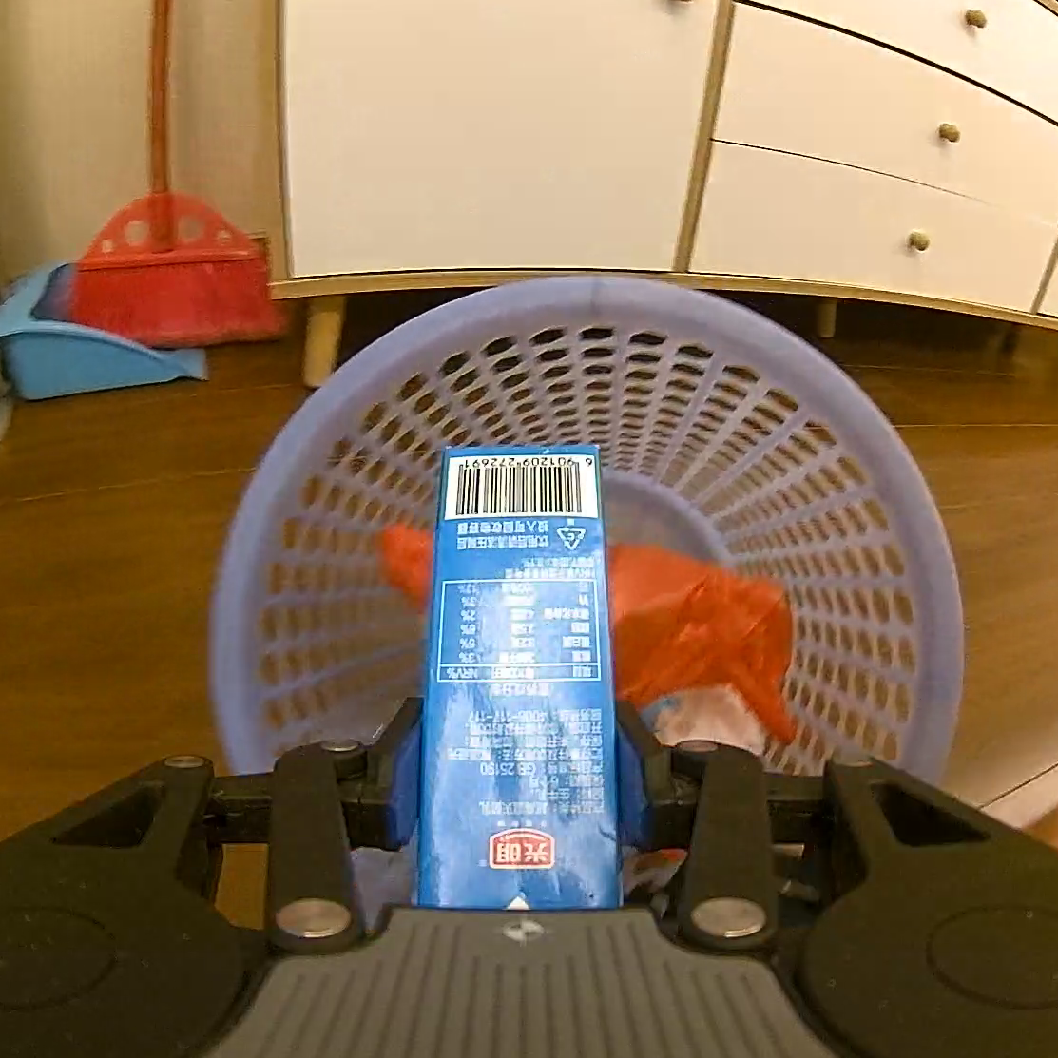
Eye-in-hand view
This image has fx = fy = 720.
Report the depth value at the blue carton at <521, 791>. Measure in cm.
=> 11.9 cm or so.
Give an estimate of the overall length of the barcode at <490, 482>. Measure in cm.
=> It measures roughly 3.0 cm.
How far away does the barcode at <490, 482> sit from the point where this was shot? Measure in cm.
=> Looks like 14.7 cm.
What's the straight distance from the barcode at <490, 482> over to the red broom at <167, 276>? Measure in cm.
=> My estimate is 71.6 cm.
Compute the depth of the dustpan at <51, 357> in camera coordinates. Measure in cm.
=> 60.5 cm, roughly.
